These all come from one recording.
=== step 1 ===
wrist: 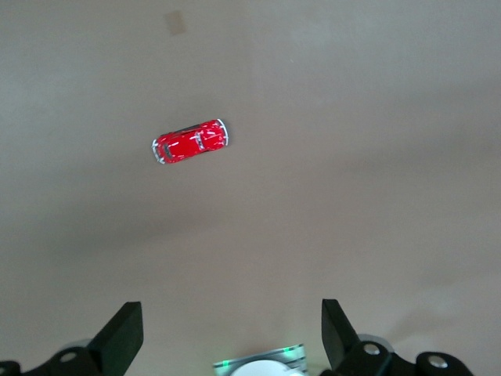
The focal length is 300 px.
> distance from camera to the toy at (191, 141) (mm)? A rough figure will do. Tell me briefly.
About 458 millimetres from the camera.
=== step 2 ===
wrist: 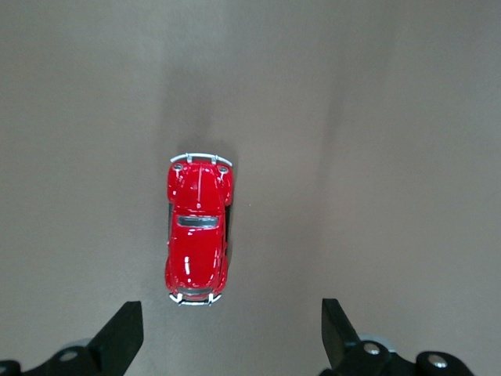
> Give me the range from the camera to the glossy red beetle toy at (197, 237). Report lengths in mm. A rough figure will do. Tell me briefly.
The depth is 204 millimetres.
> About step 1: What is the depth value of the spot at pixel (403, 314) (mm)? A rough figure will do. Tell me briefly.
Somewhere near 657 millimetres.
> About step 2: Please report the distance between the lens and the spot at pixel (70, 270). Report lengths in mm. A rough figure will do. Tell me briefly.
Estimated at 229 millimetres.
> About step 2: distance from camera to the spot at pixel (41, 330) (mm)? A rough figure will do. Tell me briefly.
Approximately 235 millimetres.
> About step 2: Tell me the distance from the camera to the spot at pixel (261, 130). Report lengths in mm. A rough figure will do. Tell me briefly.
Looks like 227 millimetres.
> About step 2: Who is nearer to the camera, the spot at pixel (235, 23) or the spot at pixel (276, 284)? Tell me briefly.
The spot at pixel (235, 23).
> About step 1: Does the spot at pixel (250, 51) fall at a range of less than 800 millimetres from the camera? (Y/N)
Y.
